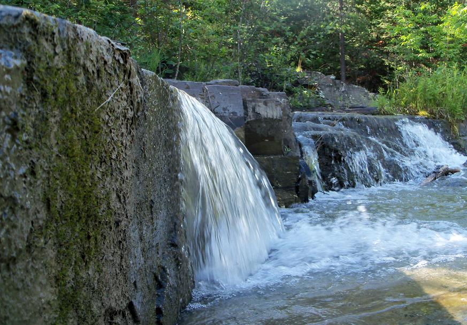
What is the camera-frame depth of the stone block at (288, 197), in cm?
498.0
